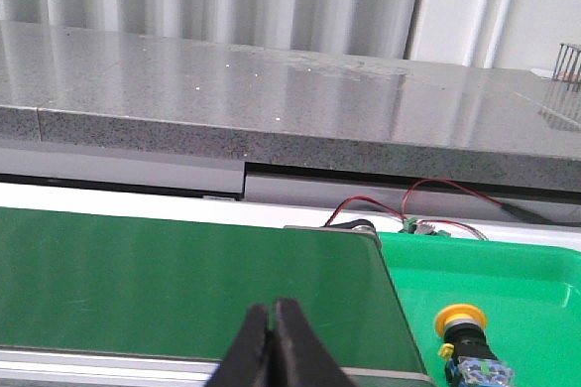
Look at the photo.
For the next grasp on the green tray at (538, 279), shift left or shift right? Easy: right.
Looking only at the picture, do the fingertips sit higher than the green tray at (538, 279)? No.
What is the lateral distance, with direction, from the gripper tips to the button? Around 131 mm right.
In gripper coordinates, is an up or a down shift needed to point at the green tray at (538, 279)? Move the gripper down.
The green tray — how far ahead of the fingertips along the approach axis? The green tray: 318 mm.
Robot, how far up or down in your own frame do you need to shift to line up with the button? Target offset 139 mm down.
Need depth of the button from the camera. Depth: 326 mm.
